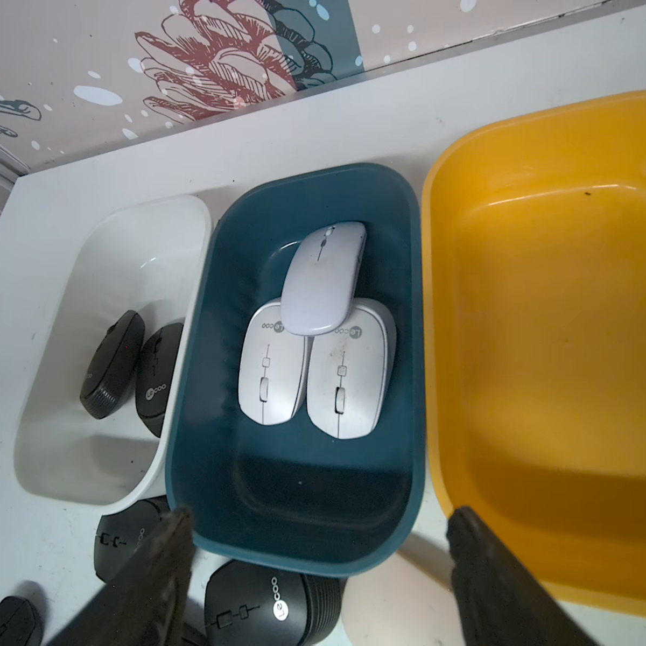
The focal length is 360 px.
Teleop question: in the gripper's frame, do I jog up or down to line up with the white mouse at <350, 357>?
down
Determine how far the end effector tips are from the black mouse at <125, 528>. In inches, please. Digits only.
10.0
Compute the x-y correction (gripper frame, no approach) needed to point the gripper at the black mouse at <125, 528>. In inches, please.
5.9 left / 6.6 down
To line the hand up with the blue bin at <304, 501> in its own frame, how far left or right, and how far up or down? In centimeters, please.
1.4 left / 13.6 down
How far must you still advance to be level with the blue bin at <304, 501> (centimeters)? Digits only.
11.4
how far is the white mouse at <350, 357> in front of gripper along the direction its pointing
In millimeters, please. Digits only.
153
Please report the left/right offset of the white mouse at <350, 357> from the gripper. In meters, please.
0.019 right
